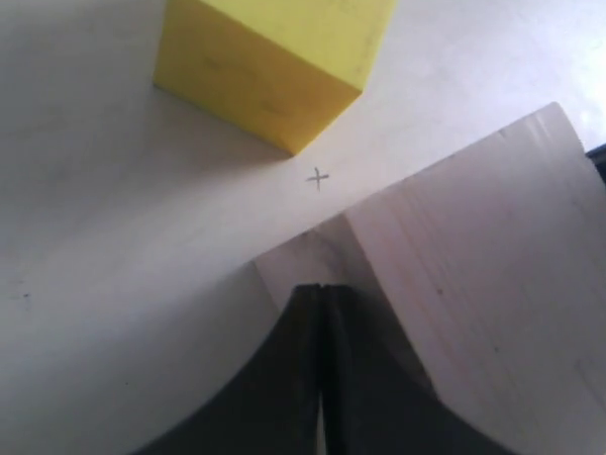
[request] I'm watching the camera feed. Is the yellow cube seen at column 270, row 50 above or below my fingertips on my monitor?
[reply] above
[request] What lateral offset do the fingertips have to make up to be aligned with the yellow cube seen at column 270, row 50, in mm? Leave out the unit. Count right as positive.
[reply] -16
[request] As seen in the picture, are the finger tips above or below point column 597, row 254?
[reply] below
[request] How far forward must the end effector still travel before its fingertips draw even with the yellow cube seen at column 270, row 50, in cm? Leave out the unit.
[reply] 4.1
